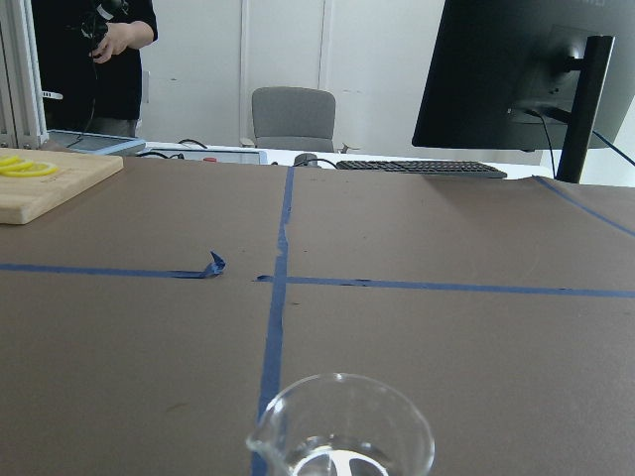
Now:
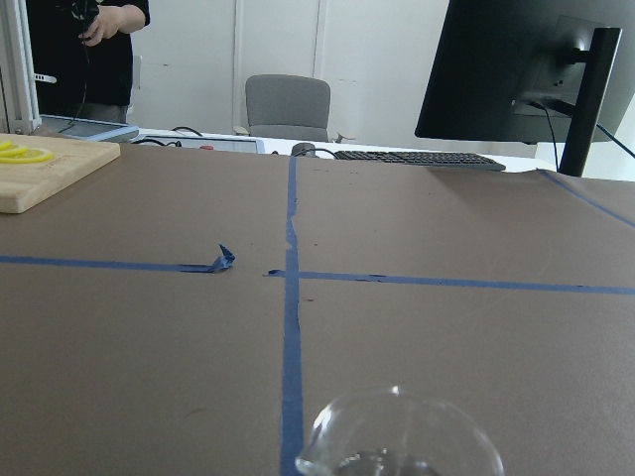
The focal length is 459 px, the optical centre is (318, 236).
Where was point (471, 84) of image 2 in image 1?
[466, 94]
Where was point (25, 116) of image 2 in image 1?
[33, 132]
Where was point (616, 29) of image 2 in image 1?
[608, 37]
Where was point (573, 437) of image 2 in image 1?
[538, 431]
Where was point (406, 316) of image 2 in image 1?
[387, 318]
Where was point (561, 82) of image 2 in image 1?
[556, 90]
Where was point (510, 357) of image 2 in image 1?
[484, 356]
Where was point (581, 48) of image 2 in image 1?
[576, 56]
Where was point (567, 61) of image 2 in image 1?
[561, 70]
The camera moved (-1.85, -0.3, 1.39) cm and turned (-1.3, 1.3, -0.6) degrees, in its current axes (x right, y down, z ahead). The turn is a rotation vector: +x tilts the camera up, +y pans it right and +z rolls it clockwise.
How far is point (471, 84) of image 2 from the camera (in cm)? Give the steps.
In image 1: (466, 94)
Lens distortion: small
With the camera's turn undone = (466, 94) rotated by (1.3, -1.3, 0.6) degrees = (457, 85)
Shift in x = 457 - 471 = -14 px
Pixels from centre = 457 - 318 = 139 px
Depth = (focal length * move right - pixels from centre * move ahead) / shift = (459 * (-1.85) - 139 * 1.39) / (-14) = (-849.15 - 193.21) / (-14) = -1042.36 / (-14) = 74.5 cm
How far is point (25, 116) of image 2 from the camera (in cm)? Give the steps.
In image 1: (33, 132)
Lens distortion: small
With the camera's turn undone = (33, 132) rotated by (1.3, -1.3, 0.6) degrees = (18, 116)
Shift in x = 18 - 25 = -7 px, too small to triangulate
Depth by eye ≈ 63.5 cm
